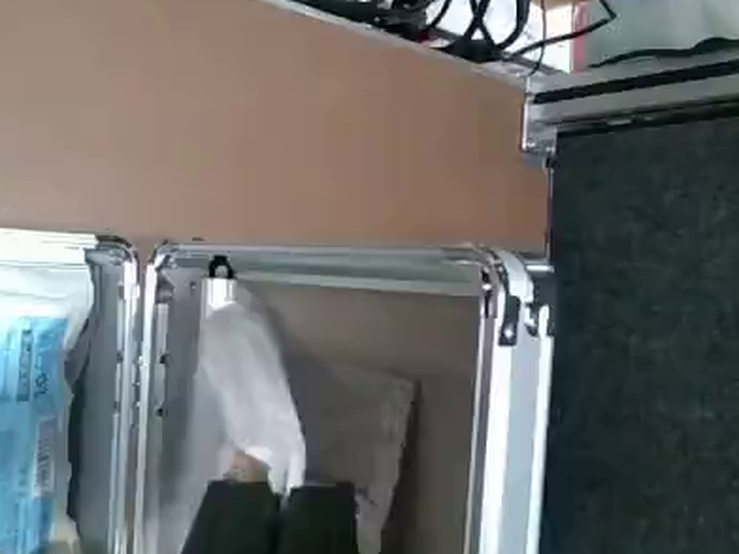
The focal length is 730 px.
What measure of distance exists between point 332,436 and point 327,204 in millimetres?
279

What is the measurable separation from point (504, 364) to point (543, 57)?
1.802ft

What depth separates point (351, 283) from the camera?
257 mm

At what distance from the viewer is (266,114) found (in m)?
0.476

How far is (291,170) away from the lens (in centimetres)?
49.1

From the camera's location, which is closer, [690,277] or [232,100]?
[232,100]

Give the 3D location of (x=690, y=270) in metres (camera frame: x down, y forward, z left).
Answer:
(-0.006, 0.673, -0.289)

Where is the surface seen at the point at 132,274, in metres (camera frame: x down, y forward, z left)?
(-0.001, 0.287, 0.095)

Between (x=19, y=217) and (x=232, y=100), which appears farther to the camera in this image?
(x=232, y=100)

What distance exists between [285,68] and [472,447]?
0.359m

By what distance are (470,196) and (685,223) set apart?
21.0cm

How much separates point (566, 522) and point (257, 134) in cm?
51.2

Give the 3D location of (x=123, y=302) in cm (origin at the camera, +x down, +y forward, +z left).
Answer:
(1.0, 28.8, 9.9)

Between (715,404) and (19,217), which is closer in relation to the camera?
(19,217)

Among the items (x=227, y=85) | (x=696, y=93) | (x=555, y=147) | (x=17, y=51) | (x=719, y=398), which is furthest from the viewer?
(x=555, y=147)

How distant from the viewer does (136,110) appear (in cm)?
41.2

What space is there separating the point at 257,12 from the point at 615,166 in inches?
16.38

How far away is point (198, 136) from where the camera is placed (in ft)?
1.446

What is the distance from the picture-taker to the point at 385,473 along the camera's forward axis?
239 mm

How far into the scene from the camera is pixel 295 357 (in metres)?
0.277

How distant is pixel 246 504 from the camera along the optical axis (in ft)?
0.439

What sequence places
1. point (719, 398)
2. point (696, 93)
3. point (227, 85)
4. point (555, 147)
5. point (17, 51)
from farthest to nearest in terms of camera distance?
1. point (555, 147)
2. point (719, 398)
3. point (696, 93)
4. point (227, 85)
5. point (17, 51)

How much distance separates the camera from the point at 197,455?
0.297 m
